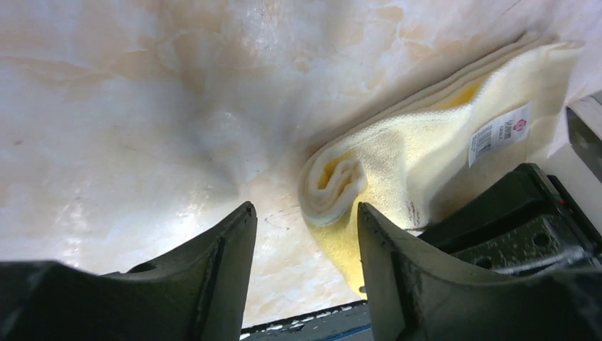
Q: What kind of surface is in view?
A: A shiny, marble-patterned surface
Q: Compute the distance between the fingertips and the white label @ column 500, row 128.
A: 5.9 inches
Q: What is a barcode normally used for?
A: It is scanned to identify a product.
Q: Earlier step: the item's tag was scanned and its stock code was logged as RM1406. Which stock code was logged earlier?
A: The stock code logged earlier was RM1406.
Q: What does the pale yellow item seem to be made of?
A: Soft fabric
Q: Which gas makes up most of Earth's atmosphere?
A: Nitrogen
